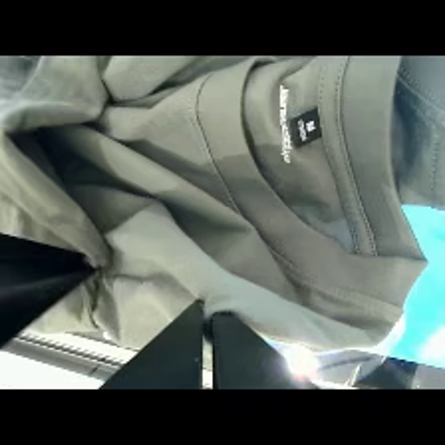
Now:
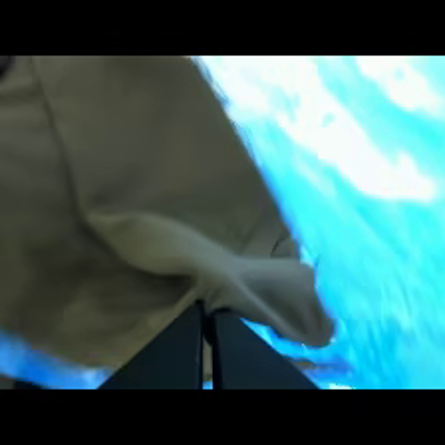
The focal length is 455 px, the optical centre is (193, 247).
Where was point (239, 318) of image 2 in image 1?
on the gripper
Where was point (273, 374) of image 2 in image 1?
on the gripper
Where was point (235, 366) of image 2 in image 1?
on the gripper
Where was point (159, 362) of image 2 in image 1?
on the gripper
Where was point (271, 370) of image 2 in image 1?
on the gripper
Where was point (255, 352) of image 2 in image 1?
on the gripper
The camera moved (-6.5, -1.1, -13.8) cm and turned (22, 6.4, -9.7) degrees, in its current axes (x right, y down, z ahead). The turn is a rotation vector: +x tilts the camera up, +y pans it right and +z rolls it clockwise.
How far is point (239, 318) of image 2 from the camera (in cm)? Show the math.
Same point in image 1: it moves with the camera, so can't triangulate
Depth ≈ 13.7 cm
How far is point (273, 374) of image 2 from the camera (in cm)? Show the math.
Same point in image 1: it moves with the camera, so can't triangulate
Depth ≈ 10.3 cm
